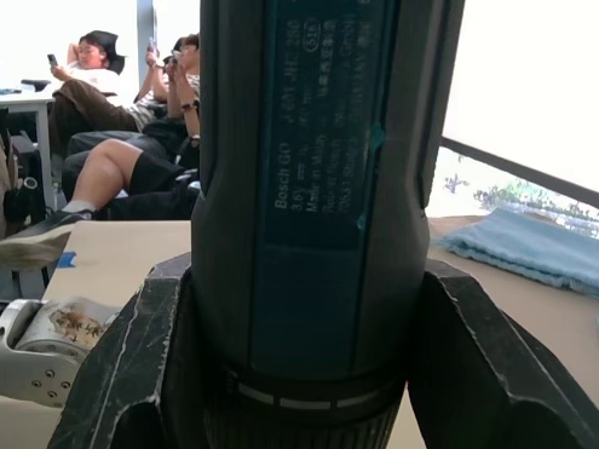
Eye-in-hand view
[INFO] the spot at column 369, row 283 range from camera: 7 centimetres
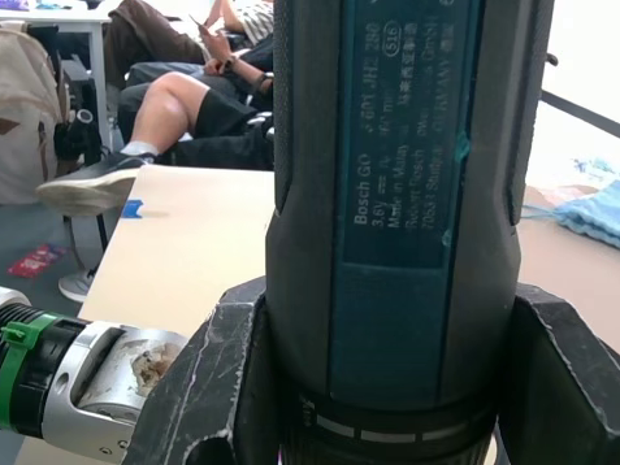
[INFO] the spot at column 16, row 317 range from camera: 26 centimetres
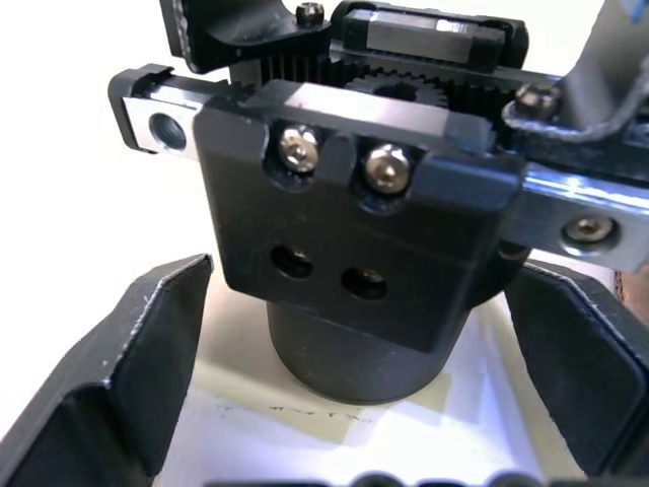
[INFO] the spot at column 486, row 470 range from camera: 8 centimetres
